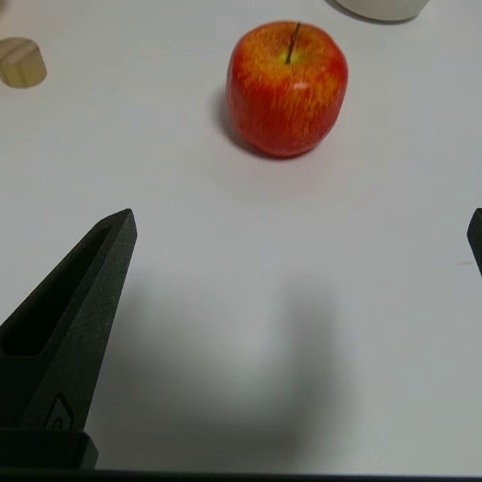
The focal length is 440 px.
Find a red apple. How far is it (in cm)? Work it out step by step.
Position in the image: (287, 86)
Edges: (227, 74), (342, 103)
Size in pixels = sqrt((342 - 227)^2 + (103 - 74)^2) = 119 px
Real size ≈ 7.4 cm
Distance = focal length * real size / size in pixels = 440 * 7.4 / 119 = 27.4 cm
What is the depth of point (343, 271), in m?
0.263
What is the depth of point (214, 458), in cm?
19.9
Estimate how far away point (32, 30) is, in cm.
36.2
